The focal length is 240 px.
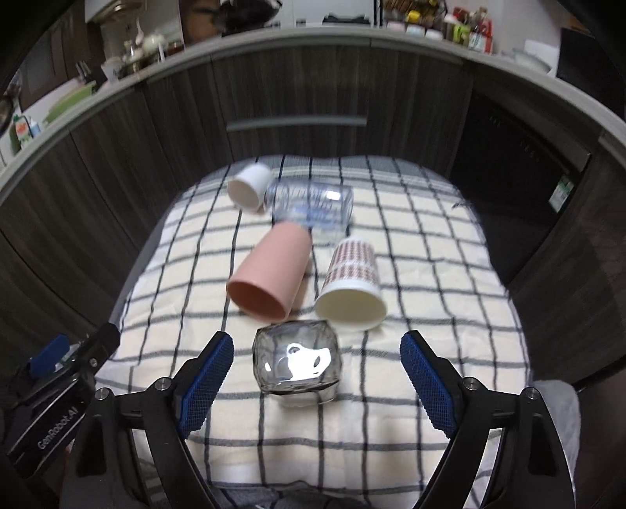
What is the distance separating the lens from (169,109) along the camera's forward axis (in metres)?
0.736

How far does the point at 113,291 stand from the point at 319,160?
2.987 feet

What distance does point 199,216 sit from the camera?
0.390 metres

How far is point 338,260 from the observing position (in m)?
0.254

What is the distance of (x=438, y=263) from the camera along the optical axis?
311 mm

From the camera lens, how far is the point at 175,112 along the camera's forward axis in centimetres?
75.2

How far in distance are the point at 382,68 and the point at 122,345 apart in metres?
1.028

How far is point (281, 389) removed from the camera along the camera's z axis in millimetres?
146

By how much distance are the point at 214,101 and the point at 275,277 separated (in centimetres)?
93.5

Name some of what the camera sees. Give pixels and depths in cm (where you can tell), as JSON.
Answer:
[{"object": "plain white cup", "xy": [250, 188], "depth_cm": 34.5}, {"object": "white patterned cup", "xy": [352, 282], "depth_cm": 21.8}, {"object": "clear printed jar", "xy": [313, 208]}, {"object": "smooth matte pink cup", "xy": [268, 274], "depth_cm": 23.0}, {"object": "small tabletop", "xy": [385, 430], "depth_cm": 19.2}, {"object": "cream cloth", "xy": [243, 427], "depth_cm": 19.7}]

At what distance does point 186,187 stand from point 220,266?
1075 mm

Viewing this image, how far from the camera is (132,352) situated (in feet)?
0.781

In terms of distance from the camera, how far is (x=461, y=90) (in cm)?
59.4

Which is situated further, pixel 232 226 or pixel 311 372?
pixel 232 226

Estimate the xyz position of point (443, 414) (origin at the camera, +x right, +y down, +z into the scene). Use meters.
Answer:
(0.044, 0.050, 0.064)

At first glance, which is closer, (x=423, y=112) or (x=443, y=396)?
(x=443, y=396)

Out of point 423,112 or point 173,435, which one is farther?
point 423,112

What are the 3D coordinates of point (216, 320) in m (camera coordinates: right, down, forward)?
(-0.122, 0.062, 0.271)
